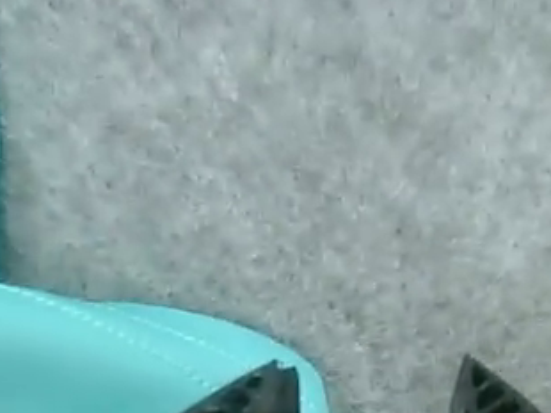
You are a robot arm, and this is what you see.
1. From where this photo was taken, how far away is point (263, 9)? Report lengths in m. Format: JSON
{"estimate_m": 0.169}
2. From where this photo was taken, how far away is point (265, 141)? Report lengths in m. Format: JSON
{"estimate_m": 0.170}
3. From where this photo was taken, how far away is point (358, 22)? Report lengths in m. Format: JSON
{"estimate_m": 0.167}
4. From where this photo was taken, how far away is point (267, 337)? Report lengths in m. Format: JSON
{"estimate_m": 0.172}
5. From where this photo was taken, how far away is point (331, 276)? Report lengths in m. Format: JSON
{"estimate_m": 0.171}
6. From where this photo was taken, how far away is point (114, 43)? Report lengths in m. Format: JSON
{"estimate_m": 0.171}
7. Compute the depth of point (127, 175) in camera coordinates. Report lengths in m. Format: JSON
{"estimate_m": 0.172}
